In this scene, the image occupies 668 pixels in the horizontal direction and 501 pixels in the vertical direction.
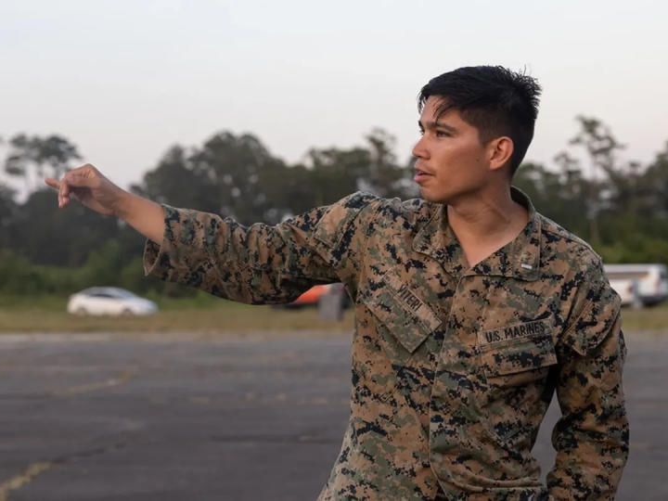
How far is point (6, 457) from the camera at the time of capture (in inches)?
373

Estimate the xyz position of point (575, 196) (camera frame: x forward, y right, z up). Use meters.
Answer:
(78.66, 15.47, 3.47)

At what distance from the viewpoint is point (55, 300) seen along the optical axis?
5723 cm

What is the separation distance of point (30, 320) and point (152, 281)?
80.2 ft

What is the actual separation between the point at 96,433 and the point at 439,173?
832cm

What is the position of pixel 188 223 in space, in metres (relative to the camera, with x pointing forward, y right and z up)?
(3.15, -0.37, 0.07)

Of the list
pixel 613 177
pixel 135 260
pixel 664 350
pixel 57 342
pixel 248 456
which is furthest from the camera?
pixel 613 177

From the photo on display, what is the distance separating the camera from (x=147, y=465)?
9101mm

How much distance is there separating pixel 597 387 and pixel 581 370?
0.20 feet

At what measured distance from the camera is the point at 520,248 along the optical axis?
10.2 ft

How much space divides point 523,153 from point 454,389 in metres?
0.71

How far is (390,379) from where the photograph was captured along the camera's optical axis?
10.1 feet

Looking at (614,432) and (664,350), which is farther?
(664,350)

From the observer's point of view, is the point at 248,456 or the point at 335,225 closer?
the point at 335,225

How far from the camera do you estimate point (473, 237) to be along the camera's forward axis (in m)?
3.18

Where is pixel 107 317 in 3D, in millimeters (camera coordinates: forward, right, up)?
(39581, -7322, -2171)

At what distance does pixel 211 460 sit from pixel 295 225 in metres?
6.37

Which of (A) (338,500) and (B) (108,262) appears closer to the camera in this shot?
(A) (338,500)

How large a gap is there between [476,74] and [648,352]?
61.6ft

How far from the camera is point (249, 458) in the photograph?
9324 mm

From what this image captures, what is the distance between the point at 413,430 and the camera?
3027mm

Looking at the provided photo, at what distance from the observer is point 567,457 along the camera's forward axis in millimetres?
3230

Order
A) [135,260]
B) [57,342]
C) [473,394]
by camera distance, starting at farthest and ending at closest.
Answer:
[135,260], [57,342], [473,394]
